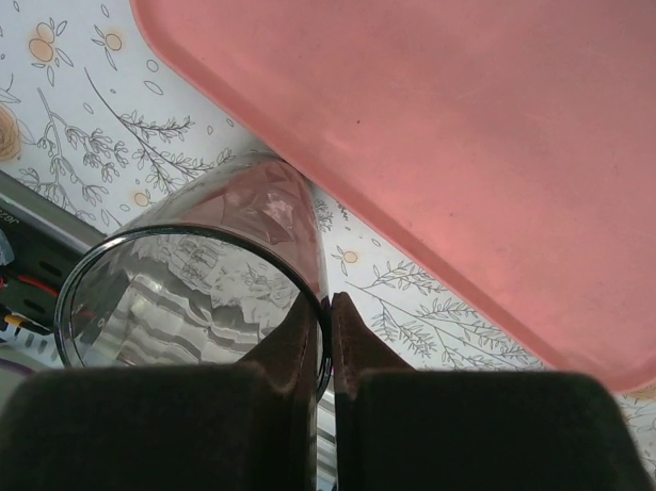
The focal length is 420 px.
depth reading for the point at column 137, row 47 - 22.2 cm
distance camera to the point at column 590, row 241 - 23.9 cm
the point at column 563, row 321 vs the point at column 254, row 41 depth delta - 5.5 cm
